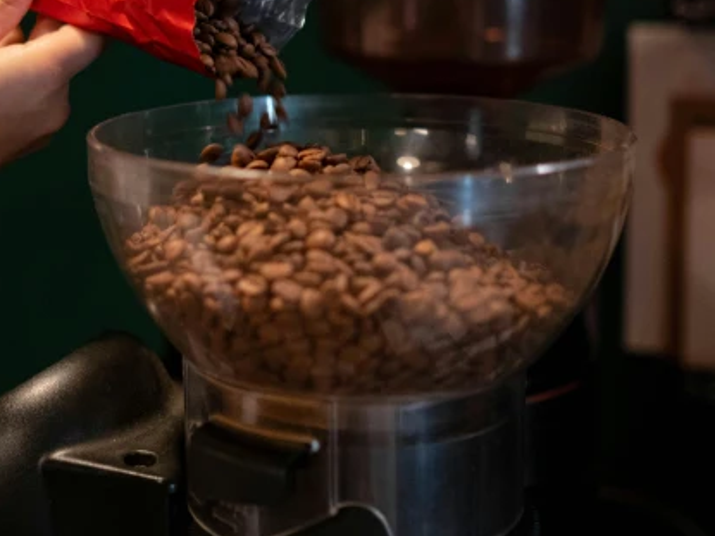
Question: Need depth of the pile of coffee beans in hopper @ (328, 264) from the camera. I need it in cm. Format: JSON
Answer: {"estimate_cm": 75.0}

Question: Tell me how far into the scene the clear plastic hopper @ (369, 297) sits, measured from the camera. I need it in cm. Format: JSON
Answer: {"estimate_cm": 74.7}

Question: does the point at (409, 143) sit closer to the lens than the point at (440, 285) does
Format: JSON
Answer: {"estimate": false}

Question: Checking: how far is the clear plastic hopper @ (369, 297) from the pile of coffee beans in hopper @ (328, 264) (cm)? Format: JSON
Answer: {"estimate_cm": 2.0}

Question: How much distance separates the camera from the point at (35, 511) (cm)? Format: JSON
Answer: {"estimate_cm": 83.1}

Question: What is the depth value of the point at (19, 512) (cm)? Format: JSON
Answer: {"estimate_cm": 83.0}

